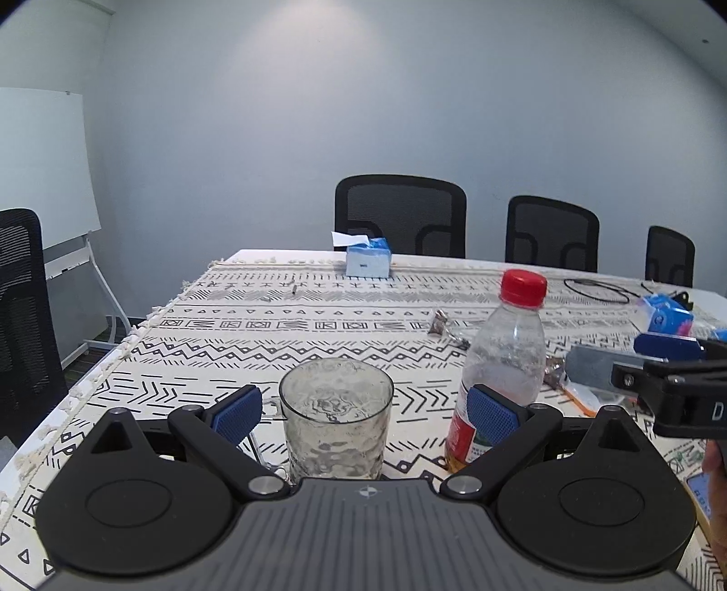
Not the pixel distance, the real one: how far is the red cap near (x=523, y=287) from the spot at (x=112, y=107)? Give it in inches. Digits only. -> 98.6
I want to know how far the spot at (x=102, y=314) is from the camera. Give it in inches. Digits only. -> 63.0
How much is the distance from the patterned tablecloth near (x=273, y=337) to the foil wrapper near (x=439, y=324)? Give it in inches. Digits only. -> 10.6
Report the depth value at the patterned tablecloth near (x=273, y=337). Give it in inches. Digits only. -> 19.7
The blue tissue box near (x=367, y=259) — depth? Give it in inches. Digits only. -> 31.2
